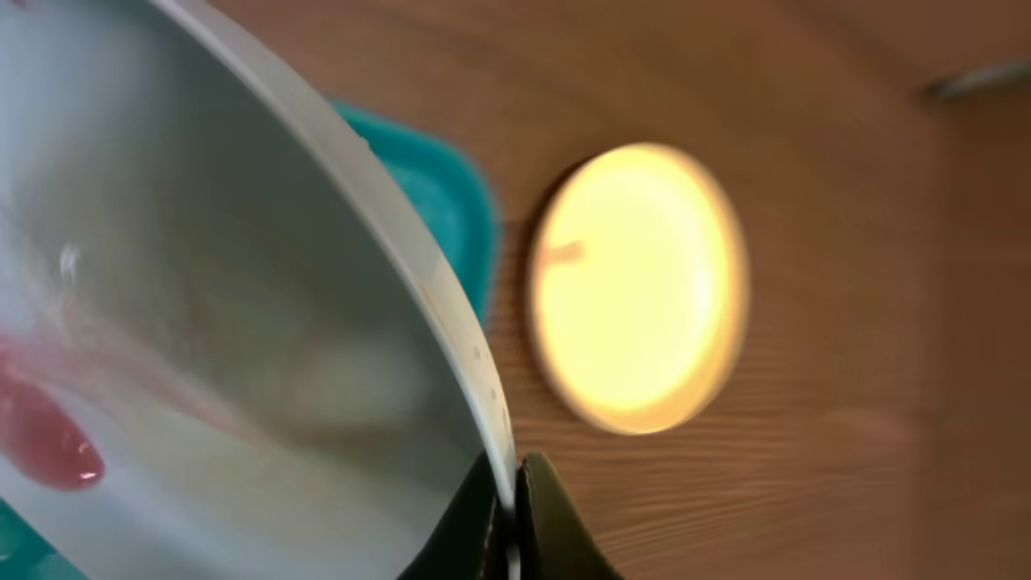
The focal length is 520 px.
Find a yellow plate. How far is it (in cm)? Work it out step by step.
Location: (635, 290)
Opposite edges: (637, 144), (637, 434)
Size in the image = 434 − 144 = 290 px
True size ≈ 19.0 cm
Depth = focal length × true size ÷ size in the image = 520 × 19.0 ÷ 290 = 34.1 cm
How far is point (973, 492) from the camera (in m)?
0.573
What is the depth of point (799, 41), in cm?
46.1
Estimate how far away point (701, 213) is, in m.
0.371
